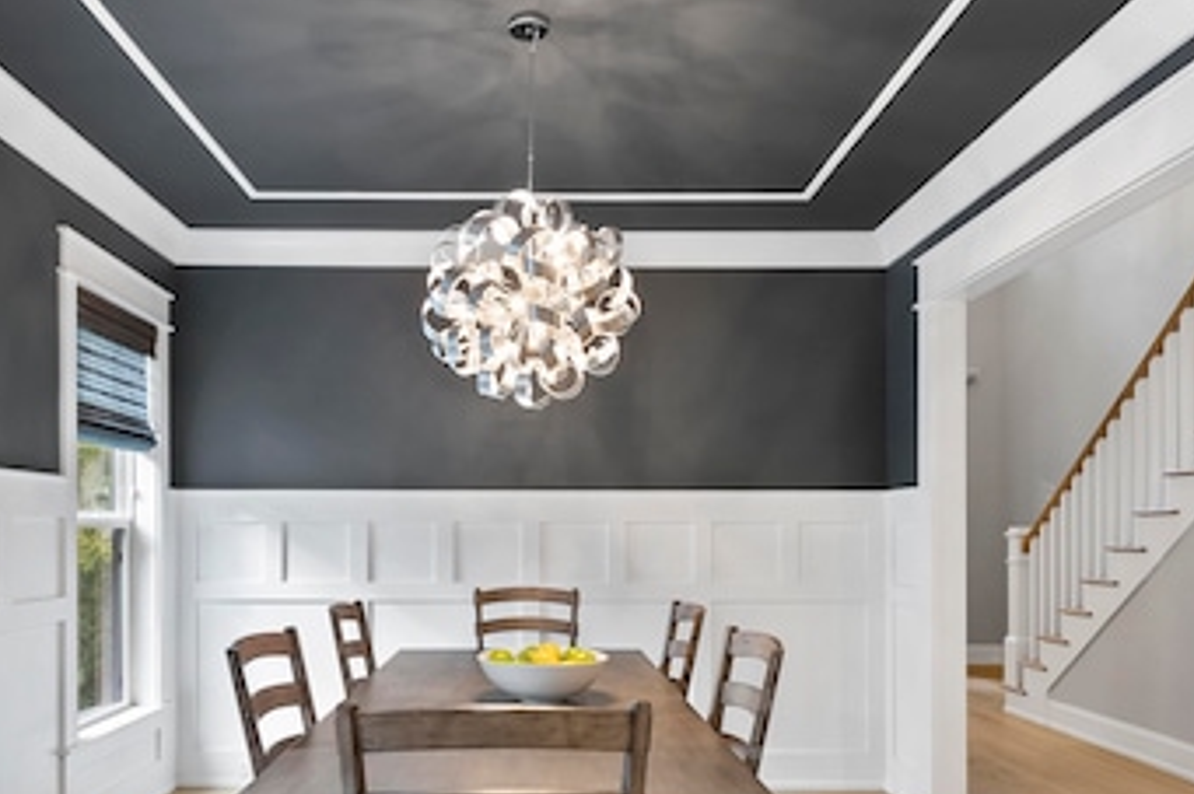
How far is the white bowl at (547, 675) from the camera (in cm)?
284.0
